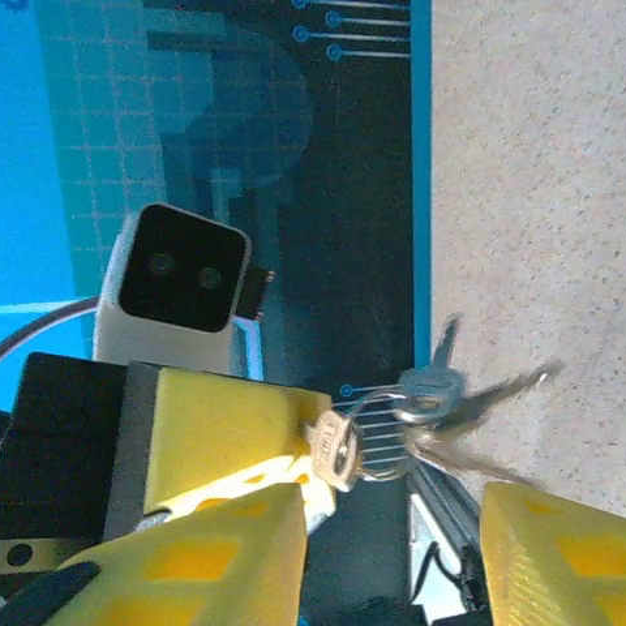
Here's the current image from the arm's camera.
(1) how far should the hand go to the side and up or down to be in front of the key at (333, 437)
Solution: Go 12 mm left and 3 mm up.
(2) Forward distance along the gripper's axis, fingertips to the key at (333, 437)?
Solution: About 16 mm, forward only.
